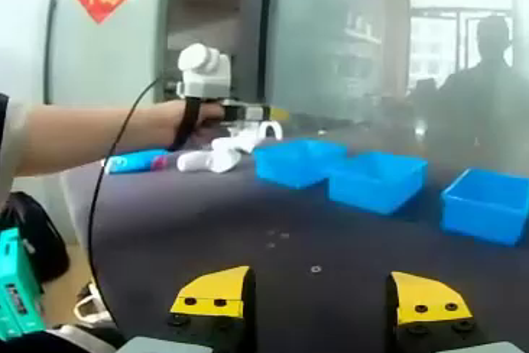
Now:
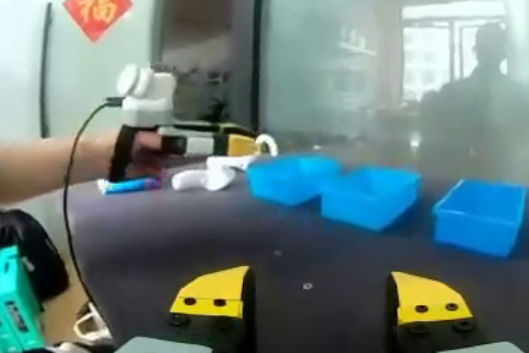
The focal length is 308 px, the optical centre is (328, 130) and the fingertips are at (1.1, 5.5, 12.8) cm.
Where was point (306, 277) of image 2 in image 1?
[313, 261]
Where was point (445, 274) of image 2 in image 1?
[447, 270]
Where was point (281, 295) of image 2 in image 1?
[286, 281]
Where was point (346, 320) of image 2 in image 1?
[348, 307]
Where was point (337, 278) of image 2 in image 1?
[343, 262]
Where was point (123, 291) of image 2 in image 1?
[127, 274]
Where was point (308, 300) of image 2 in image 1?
[313, 285]
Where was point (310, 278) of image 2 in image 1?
[317, 262]
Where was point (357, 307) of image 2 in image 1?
[360, 294]
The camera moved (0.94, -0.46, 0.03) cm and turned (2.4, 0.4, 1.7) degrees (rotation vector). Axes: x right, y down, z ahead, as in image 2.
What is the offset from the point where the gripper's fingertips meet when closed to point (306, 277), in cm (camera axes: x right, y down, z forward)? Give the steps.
Match in image 1: (313, 261)
Lens distortion: too large to triangulate
Depth ≈ 30.2 cm
Right of the camera ≈ -2.4 cm
Down from the camera ≈ 15.7 cm
Offset = (right, down, depth) - fingertips = (-2.4, 15.7, 30.2) - (1.1, 5.5, 12.8) = (-3.5, 10.2, 17.4) cm
Between the fingers? no
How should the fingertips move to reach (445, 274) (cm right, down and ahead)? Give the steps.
Match in image 1: (447, 270)
Lens distortion: too large to triangulate
Depth ≈ 29.8 cm
Right of the camera ≈ 13.1 cm
Down from the camera ≈ 16.0 cm
Offset = (right, down, depth) - fingertips = (13.1, 16.0, 29.8) - (1.1, 5.5, 12.8) = (12.0, 10.5, 17.0) cm
Between the fingers? no
